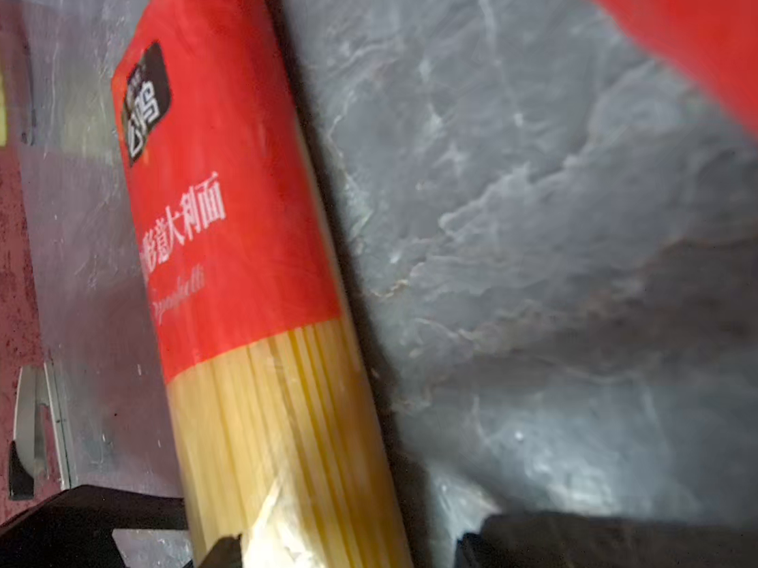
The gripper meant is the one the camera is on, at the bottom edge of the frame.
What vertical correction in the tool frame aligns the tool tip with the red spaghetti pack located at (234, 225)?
Go 53 millimeters up.
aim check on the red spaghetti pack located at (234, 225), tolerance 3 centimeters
no
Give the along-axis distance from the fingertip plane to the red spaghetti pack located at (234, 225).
45 millimeters or so.
